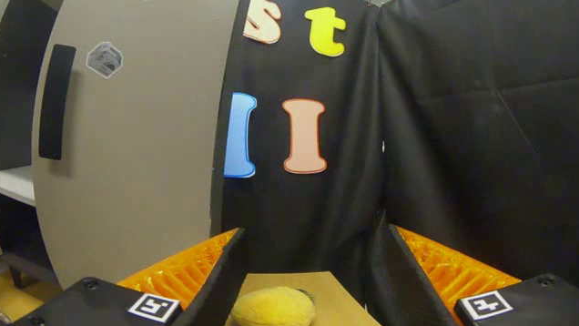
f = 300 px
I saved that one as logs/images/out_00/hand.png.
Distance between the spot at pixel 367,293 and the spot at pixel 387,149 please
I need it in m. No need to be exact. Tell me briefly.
Somewhere around 0.67 m.

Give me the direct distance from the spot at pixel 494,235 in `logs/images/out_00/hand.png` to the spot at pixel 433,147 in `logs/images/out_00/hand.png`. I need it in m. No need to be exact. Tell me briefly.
Approximately 0.39 m.

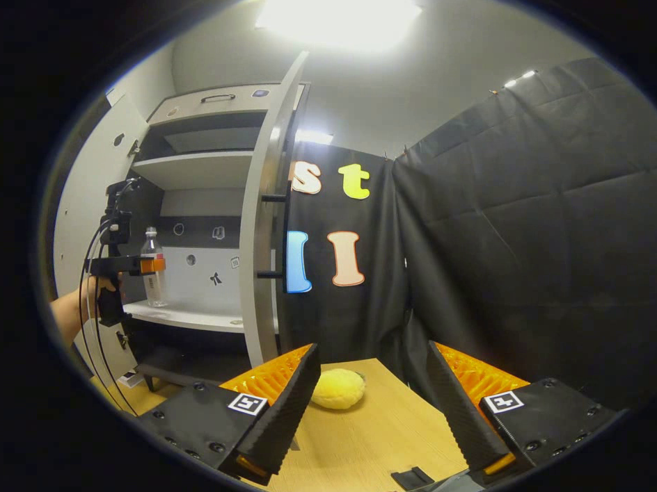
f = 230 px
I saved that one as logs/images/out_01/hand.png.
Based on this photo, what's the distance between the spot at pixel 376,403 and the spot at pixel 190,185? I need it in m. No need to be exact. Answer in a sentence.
It comes to 1.10 m.

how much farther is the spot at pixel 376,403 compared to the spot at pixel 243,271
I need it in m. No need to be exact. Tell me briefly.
Something like 0.34 m.

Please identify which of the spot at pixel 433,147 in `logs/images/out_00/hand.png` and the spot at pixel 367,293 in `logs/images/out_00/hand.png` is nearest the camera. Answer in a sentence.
The spot at pixel 433,147 in `logs/images/out_00/hand.png` is closest.

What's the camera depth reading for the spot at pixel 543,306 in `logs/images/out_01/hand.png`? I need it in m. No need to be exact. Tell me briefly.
0.41 m, roughly.

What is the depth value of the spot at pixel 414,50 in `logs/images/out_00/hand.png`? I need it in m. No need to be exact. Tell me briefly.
0.95 m from the camera.

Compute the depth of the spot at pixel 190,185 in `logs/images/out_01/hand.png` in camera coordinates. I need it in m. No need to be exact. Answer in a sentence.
The spot at pixel 190,185 in `logs/images/out_01/hand.png` sits about 0.70 m away.

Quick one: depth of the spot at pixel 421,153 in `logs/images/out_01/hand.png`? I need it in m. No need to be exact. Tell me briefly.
Roughly 1.06 m from the viewpoint.

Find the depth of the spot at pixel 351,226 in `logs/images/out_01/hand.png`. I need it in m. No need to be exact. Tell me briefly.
Looks like 1.13 m.

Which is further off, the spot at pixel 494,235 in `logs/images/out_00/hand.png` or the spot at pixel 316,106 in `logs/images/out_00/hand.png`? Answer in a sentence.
It would be the spot at pixel 316,106 in `logs/images/out_00/hand.png`.

